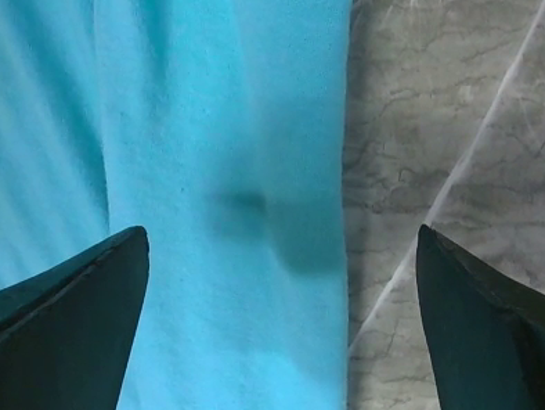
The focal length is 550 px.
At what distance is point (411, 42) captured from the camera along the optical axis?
14.5 centimetres

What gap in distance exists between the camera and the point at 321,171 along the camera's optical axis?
0.507ft

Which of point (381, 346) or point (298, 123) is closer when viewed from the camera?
point (298, 123)

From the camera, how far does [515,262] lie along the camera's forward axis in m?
0.16

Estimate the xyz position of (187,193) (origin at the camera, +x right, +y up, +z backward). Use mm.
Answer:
(-27, 4, -173)

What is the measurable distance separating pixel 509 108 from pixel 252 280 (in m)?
0.09

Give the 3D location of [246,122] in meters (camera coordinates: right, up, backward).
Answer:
(-0.007, 0.024, -0.157)

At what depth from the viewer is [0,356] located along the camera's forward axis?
8.0 cm

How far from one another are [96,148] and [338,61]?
0.09 metres

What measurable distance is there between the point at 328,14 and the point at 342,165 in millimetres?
47

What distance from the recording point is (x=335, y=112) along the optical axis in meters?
0.15

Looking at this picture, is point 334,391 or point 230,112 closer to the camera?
point 230,112

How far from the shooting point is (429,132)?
153 mm

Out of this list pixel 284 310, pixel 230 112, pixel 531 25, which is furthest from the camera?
pixel 284 310

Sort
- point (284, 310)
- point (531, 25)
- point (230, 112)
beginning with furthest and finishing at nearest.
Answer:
point (284, 310) → point (230, 112) → point (531, 25)

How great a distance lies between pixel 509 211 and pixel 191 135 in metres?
0.10

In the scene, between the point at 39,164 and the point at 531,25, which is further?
the point at 39,164

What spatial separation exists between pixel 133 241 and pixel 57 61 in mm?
70

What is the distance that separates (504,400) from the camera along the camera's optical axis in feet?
0.27

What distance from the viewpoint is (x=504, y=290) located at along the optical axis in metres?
0.10

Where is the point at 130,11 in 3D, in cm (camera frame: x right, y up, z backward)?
(-4.0, 5.5, -15.4)

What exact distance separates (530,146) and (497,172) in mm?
12

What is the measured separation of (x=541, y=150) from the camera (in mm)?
147
